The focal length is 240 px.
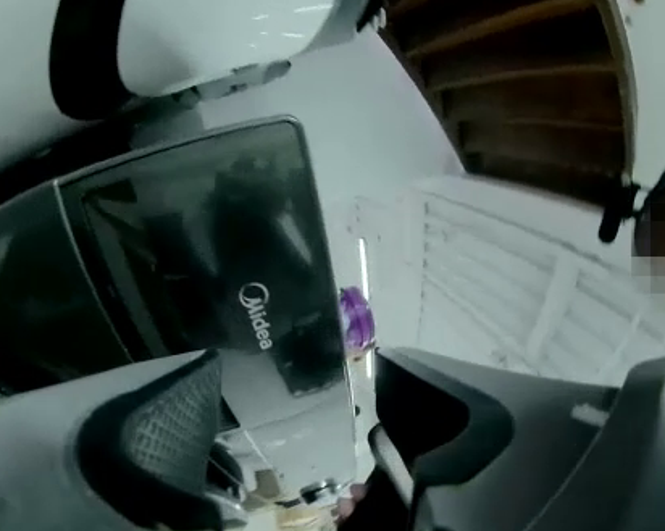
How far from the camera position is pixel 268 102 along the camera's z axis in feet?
4.04

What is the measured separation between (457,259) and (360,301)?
2242mm

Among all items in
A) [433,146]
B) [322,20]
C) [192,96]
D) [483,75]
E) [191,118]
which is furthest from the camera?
[433,146]

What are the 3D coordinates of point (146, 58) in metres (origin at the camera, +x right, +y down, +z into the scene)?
(-0.219, -0.248, 0.179)

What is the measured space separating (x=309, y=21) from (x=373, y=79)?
4.646 feet

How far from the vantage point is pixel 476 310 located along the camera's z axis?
242.3 centimetres

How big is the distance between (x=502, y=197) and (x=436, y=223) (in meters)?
1.14

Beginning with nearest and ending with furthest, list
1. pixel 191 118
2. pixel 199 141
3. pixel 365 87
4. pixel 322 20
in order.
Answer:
pixel 199 141 < pixel 322 20 < pixel 191 118 < pixel 365 87

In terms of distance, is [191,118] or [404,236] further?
[404,236]

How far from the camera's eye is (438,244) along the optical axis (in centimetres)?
273.5

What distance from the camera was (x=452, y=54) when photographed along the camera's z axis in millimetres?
1074

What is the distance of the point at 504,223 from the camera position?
1.57m

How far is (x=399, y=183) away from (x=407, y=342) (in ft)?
9.91

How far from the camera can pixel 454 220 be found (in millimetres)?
2383

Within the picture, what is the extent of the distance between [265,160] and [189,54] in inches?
11.22

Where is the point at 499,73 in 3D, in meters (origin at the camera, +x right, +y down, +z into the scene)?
(0.882, -0.918, 0.906)

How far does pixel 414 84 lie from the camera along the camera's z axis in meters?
1.40

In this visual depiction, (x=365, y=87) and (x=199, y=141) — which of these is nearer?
(x=199, y=141)

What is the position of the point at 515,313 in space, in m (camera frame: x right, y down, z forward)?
(1.610, 0.453, 1.951)

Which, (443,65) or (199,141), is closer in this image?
(199,141)

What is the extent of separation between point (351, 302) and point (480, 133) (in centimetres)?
167.0

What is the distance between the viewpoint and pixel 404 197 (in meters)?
2.85

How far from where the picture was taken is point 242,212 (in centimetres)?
11.0
